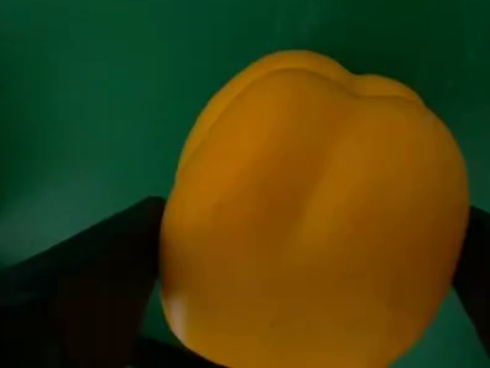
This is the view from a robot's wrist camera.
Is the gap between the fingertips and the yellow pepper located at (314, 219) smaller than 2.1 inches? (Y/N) Y
